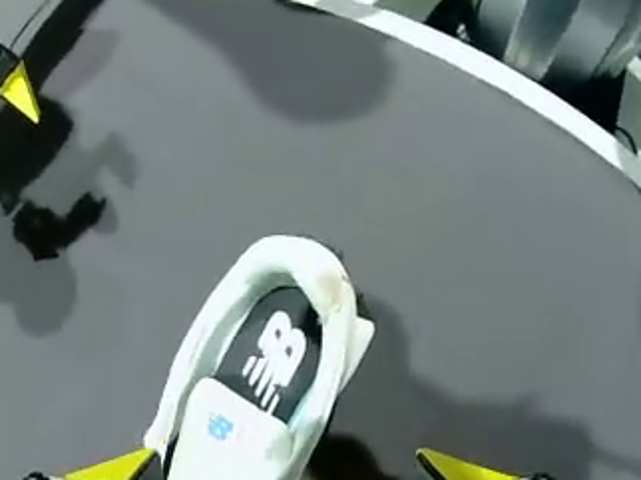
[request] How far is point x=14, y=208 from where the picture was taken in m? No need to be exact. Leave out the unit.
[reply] 0.34
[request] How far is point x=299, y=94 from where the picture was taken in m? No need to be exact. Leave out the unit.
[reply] 0.36
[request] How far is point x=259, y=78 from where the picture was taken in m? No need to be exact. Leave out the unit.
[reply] 0.37
